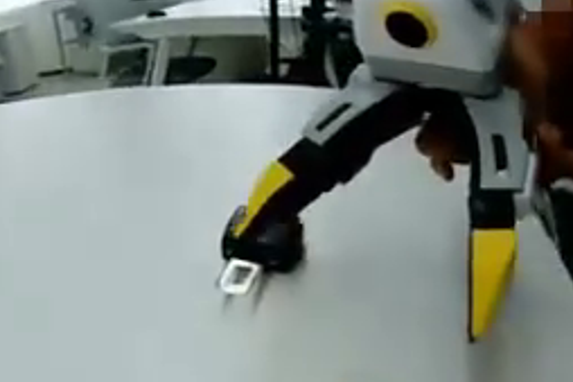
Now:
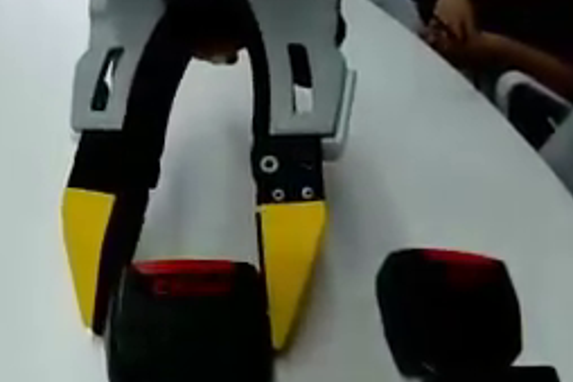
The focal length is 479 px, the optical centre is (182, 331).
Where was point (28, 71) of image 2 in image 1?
[150, 182]
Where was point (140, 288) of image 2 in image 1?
moved
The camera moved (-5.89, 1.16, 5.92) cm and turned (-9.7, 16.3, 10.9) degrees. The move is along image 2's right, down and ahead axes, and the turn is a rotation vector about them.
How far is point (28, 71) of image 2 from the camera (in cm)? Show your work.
Same point in image 1: (150, 182)
Lens distortion: too large to triangulate
Estimated depth: about 31.5 cm
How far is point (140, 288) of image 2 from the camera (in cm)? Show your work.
Same point in image 1: it moved, so can't triangulate
Estimated depth: about 14.6 cm
